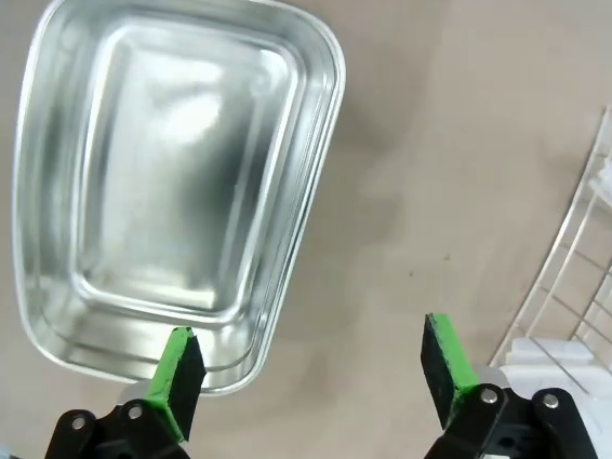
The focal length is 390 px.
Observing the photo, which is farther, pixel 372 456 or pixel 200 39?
pixel 372 456

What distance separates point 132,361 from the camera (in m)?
0.221

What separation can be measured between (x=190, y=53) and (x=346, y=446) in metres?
0.297

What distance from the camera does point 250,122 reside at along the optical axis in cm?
20.2

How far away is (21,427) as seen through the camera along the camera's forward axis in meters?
0.238

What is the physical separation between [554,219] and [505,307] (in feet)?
0.250

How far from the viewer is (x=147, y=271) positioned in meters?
0.219

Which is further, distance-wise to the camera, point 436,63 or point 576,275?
point 576,275

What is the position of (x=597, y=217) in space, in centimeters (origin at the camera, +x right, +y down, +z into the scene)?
(23.7, -1.2, 25.9)

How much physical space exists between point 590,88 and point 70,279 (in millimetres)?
382

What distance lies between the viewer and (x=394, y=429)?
28.4cm

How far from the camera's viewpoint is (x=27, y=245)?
0.571 ft

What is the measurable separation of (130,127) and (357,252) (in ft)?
0.487

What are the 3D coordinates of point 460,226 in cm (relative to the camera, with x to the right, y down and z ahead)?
(9.8, -0.3, 23.8)

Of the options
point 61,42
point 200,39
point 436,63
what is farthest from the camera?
point 436,63

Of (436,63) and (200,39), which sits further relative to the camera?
(436,63)

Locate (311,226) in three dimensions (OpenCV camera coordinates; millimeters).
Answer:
(3, -2, 223)

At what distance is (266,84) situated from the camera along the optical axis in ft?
0.647

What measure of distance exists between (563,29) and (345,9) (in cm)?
16.2

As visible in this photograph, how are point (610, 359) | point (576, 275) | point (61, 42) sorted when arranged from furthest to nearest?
point (610, 359)
point (576, 275)
point (61, 42)

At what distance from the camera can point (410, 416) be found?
0.927ft

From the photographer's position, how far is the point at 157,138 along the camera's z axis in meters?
0.198

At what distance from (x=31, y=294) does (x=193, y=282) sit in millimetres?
98
